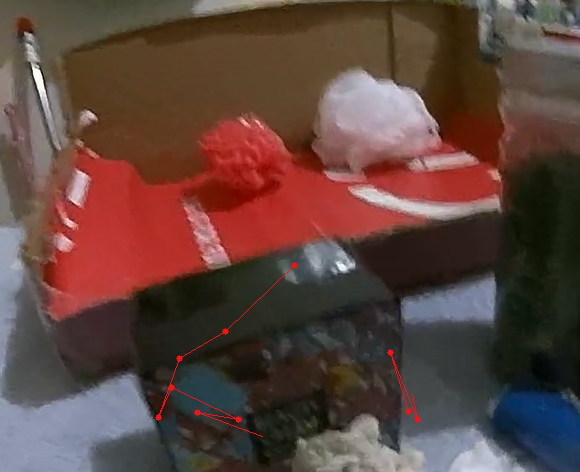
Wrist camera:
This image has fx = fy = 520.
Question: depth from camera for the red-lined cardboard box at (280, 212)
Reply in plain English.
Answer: It's about 344 mm away.

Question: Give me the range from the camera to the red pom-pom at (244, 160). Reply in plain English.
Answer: Its depth is about 351 mm.

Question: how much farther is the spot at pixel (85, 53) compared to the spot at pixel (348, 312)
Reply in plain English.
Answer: The spot at pixel (85, 53) is 260 mm farther back.

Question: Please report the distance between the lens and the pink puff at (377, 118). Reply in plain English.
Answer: Looks like 392 mm.

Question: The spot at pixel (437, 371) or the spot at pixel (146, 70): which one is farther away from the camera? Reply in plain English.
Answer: The spot at pixel (146, 70), I'd say.

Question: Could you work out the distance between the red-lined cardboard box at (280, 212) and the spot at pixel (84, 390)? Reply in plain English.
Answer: Best guess: 179 mm.

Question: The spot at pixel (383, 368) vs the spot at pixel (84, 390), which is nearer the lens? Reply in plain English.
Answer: the spot at pixel (383, 368)

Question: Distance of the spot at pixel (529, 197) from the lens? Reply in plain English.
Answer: I'd say 151 mm.

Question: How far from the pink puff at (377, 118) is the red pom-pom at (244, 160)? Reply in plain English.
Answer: Looks like 112 mm.

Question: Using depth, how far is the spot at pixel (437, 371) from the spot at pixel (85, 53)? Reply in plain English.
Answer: Somewhere around 362 mm.

